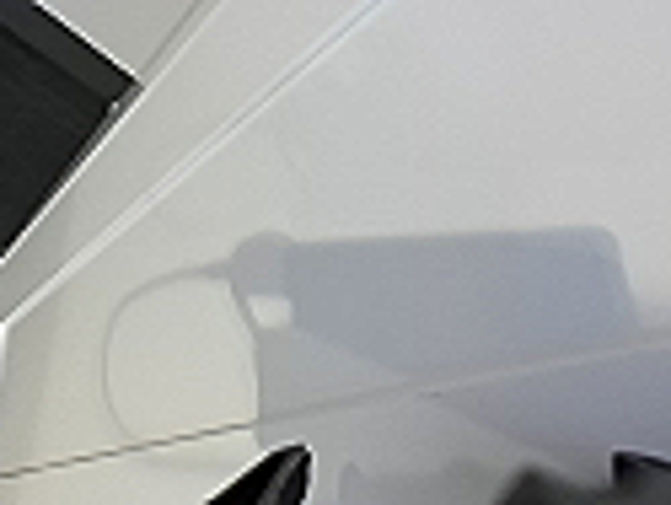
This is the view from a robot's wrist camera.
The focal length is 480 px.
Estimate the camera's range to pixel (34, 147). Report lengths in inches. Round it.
Roughly 37 inches.
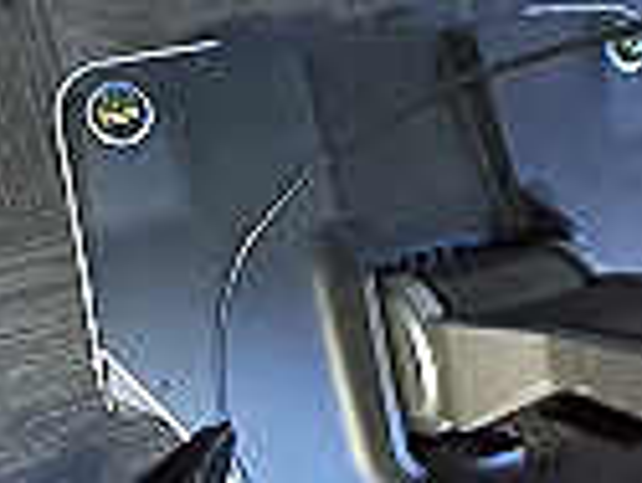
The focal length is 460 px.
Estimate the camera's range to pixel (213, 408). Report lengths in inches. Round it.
Roughly 15 inches.
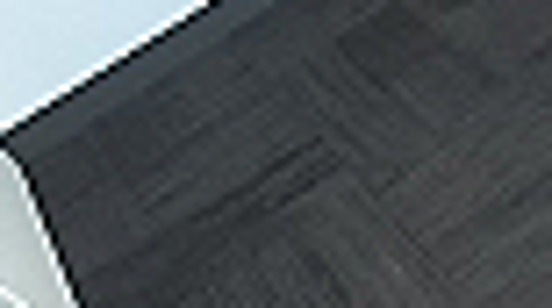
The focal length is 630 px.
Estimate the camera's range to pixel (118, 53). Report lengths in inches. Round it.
Roughly 52 inches.
